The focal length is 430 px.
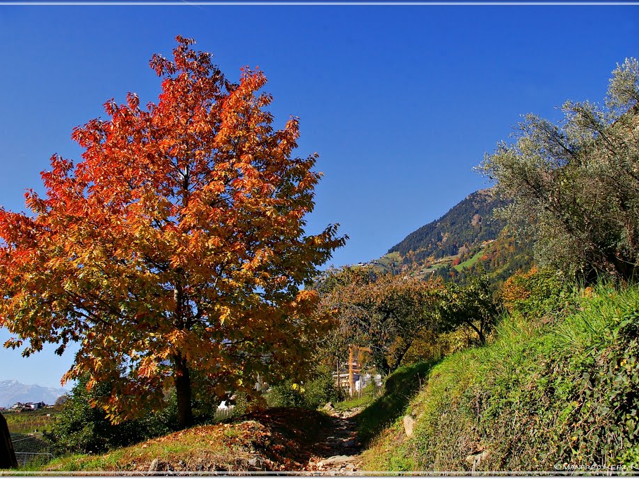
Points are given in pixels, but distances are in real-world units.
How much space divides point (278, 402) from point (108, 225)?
1653 cm

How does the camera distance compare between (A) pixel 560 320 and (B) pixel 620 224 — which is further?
(B) pixel 620 224

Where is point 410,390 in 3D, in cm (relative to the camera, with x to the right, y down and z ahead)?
(289, 478, 1368)

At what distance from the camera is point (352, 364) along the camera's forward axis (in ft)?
110

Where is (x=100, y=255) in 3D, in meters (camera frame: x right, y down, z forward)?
(-4.47, 0.32, 8.71)

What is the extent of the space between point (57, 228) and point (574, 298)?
10.8 m

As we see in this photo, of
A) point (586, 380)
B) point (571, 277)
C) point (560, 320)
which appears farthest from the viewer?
point (571, 277)

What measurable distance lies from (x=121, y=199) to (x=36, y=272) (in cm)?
282

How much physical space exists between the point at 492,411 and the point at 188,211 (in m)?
7.49

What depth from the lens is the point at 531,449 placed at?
220 inches

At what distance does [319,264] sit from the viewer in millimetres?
11705

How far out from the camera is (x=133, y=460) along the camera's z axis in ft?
26.5

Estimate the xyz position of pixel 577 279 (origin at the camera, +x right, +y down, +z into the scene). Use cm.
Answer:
(700, 110, 1181)

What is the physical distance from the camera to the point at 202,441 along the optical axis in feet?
29.8

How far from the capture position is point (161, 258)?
998cm

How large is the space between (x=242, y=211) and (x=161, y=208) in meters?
1.90

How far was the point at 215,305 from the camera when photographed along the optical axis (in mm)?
9748

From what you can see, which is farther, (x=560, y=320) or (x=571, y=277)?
(x=571, y=277)

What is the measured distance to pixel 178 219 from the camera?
11.0m

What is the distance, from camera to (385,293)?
28.2m

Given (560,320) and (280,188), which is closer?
(560,320)

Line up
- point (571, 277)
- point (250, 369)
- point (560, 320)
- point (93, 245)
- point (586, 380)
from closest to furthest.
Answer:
1. point (586, 380)
2. point (560, 320)
3. point (93, 245)
4. point (250, 369)
5. point (571, 277)

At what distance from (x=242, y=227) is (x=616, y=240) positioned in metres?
11.2
